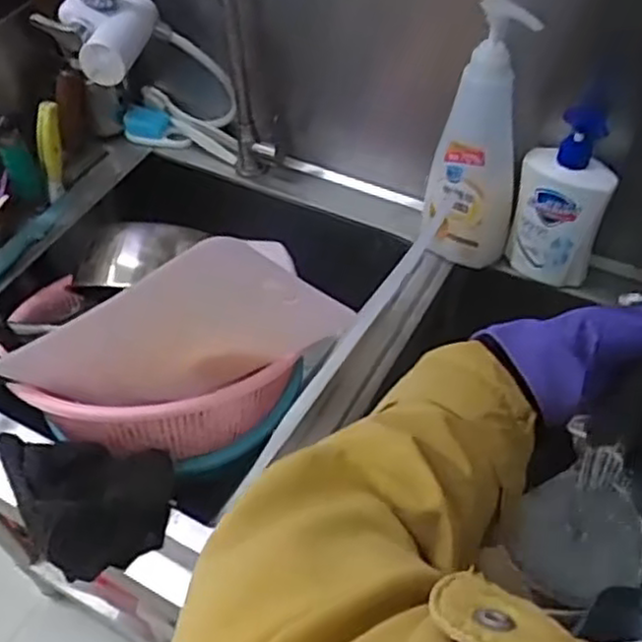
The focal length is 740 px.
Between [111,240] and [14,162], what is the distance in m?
0.163

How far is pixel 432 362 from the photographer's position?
0.435m

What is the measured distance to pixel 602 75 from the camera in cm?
68.5

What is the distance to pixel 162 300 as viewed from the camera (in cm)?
62.1

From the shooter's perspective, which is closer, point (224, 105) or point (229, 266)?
point (229, 266)

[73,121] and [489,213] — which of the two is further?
[73,121]

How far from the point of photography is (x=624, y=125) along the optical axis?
27.93 inches

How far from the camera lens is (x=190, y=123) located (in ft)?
3.399

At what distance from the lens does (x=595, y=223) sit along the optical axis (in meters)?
0.761

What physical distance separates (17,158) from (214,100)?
0.270m

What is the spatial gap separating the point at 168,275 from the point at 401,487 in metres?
0.330

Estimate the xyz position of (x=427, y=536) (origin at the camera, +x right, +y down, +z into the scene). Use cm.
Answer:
(4.6, 9.2, 31.7)

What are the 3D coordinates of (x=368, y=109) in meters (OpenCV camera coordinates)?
(0.065, -0.286, 0.998)

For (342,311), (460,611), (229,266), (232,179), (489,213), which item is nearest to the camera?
(460,611)

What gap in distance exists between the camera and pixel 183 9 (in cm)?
85.1

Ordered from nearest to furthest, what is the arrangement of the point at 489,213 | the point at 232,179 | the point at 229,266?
the point at 229,266 → the point at 489,213 → the point at 232,179

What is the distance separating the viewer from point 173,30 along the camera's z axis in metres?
0.880

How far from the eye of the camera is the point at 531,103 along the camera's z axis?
2.365ft

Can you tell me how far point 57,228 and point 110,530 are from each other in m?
0.436

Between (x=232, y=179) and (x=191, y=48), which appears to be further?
(x=232, y=179)

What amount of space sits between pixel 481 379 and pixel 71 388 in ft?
1.508

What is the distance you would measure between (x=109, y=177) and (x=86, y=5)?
0.281m

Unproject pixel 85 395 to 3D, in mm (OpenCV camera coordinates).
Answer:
(-238, 75, 744)
